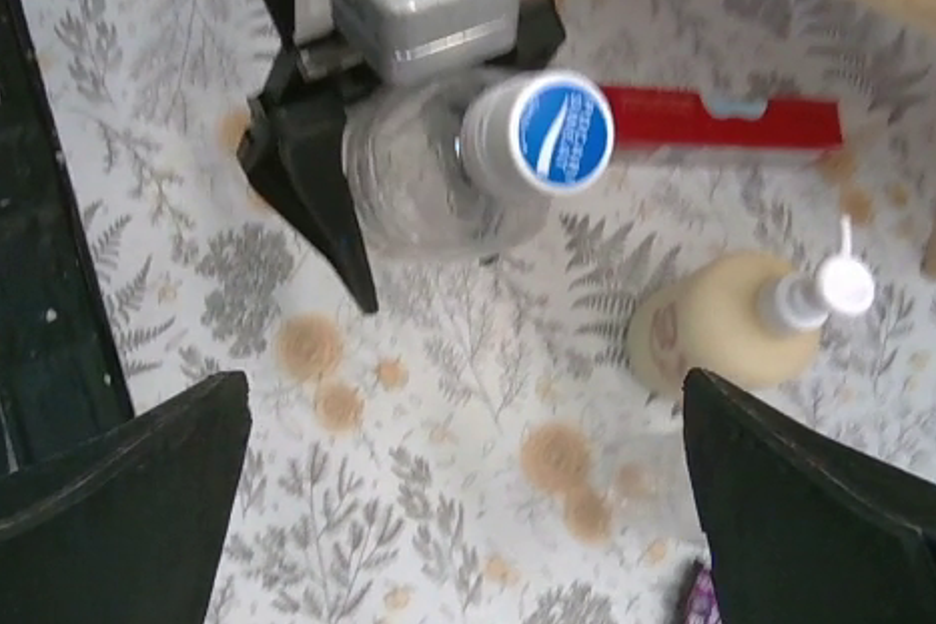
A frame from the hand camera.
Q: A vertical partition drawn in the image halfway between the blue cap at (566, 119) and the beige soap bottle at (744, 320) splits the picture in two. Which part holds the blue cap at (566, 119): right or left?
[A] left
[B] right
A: [A] left
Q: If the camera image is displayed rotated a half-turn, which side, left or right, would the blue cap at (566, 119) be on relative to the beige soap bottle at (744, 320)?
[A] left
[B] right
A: [B] right
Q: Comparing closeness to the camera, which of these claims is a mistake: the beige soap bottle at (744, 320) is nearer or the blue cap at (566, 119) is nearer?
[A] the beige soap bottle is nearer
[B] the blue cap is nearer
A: [A] the beige soap bottle is nearer
